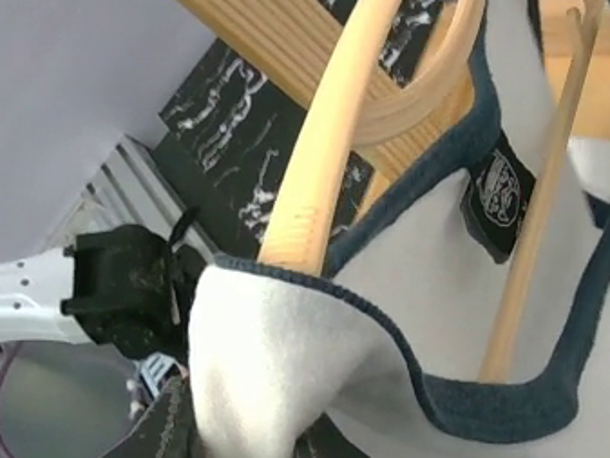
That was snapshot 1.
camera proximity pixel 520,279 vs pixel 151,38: pixel 520,279
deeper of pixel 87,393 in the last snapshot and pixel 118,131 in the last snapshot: pixel 118,131 in the last snapshot
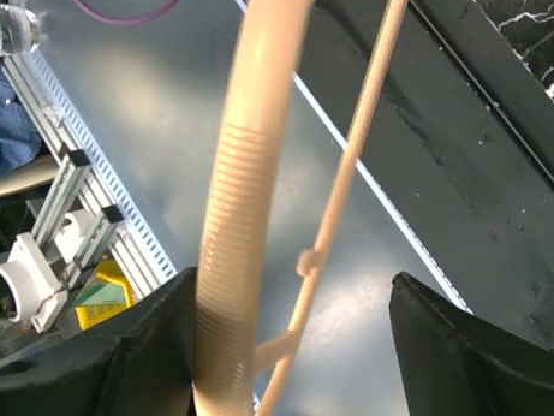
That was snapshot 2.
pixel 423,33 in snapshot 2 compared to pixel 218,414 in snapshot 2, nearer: pixel 218,414 in snapshot 2
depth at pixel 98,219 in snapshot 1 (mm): 795
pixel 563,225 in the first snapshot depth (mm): 249
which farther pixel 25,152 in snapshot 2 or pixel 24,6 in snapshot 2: pixel 25,152 in snapshot 2
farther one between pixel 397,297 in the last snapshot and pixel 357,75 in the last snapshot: pixel 357,75 in the last snapshot
